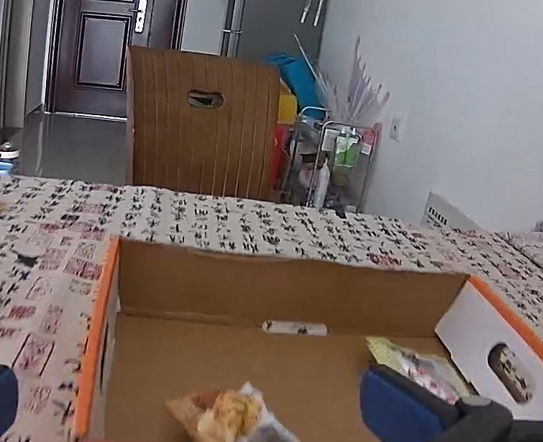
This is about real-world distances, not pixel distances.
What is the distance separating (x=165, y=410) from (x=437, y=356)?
258mm

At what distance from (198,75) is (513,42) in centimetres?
91.2

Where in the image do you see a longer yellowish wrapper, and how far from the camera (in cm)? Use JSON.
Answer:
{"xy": [418, 363], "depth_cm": 41.8}

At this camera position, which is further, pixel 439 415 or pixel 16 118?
pixel 16 118

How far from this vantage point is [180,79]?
4.101 ft

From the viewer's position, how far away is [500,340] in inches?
16.66

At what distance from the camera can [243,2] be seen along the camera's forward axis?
2.996 m

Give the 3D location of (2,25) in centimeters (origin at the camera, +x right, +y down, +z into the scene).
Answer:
(-172.1, -131.2, 304.9)

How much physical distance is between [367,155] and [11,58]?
2.759m

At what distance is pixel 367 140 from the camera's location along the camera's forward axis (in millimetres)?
2286

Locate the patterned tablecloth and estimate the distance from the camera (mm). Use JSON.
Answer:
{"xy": [23, 277], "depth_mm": 457}

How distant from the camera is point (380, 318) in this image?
0.486 m

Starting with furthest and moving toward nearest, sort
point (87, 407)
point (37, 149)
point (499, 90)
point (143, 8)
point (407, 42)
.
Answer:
point (143, 8)
point (37, 149)
point (407, 42)
point (499, 90)
point (87, 407)

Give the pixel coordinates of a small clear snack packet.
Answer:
(231, 417)

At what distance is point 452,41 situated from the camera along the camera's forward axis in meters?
1.721

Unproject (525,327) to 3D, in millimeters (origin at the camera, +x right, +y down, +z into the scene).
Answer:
(211, 84, 401)

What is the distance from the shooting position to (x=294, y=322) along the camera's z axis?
1.544ft

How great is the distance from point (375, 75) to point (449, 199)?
2.895 ft

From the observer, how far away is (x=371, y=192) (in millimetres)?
2295

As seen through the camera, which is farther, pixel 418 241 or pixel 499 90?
pixel 499 90
